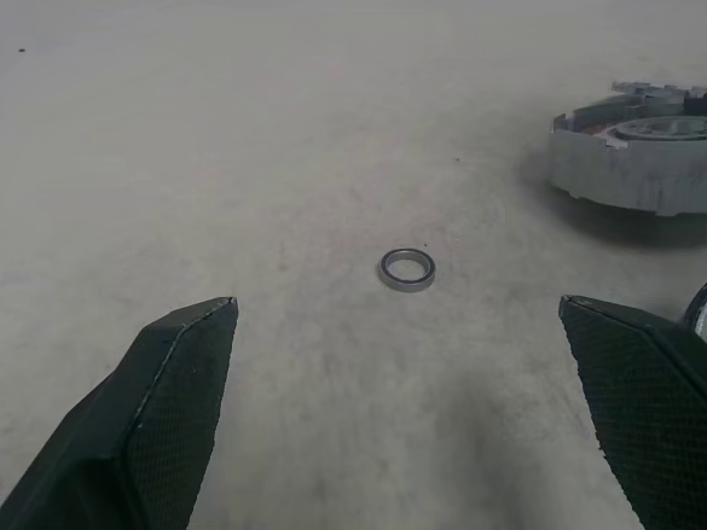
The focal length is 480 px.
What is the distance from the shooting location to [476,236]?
0.158 metres

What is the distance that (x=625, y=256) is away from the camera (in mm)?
148

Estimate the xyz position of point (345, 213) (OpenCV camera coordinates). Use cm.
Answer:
(-0.3, -1.8, 16.7)

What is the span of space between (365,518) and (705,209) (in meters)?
0.129

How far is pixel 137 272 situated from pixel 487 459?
0.112 m

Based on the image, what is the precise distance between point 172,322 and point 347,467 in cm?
5.1

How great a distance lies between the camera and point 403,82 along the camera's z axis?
0.248m

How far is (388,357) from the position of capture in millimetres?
123

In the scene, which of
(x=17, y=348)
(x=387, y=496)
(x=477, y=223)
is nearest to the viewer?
(x=387, y=496)

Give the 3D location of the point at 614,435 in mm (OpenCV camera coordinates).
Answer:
(45, 29, 81)

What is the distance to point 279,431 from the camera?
0.352 feet

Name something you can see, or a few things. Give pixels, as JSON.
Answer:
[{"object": "tiny loose metal ring", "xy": [407, 268]}]

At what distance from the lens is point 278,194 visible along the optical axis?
0.575 ft

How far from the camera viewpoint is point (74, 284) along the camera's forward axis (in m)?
0.142

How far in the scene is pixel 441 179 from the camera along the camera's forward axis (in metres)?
0.182

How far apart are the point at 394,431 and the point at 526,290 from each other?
0.201 feet

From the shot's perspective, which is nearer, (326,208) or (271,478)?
(271,478)

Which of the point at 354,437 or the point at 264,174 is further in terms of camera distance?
the point at 264,174
